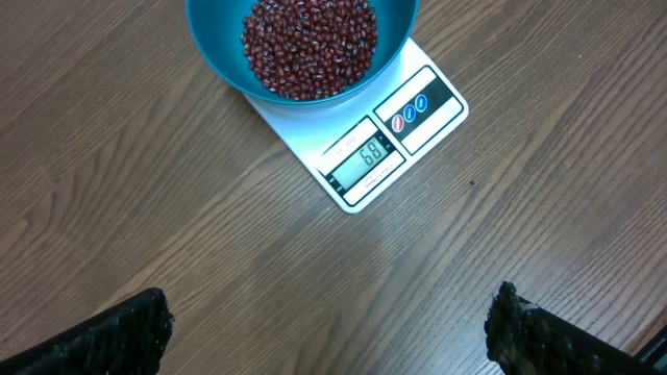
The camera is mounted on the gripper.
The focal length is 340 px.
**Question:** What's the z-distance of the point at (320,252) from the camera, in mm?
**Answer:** The point at (320,252) lies at roughly 325 mm from the camera.

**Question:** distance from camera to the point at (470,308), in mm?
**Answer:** The depth of the point at (470,308) is 313 mm.

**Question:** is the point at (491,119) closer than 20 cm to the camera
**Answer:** no

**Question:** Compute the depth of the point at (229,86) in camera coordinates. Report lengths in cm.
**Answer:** The camera is separated from the point at (229,86) by 34.5 cm.

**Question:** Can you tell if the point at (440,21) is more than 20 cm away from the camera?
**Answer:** yes

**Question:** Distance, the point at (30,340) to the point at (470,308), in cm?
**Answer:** Measured point to point, the point at (30,340) and the point at (470,308) are 42.9 cm apart.

